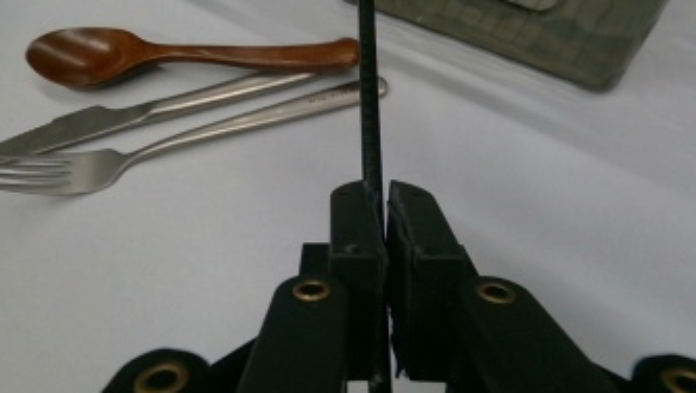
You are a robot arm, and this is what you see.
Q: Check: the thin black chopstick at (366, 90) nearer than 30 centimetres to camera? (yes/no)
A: yes
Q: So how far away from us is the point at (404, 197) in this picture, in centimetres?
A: 9.4
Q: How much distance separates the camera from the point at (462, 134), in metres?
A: 0.199
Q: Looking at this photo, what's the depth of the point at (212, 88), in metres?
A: 0.222
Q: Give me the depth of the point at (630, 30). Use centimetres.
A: 17.2
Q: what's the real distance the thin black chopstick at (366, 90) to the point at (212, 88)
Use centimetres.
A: 12.4
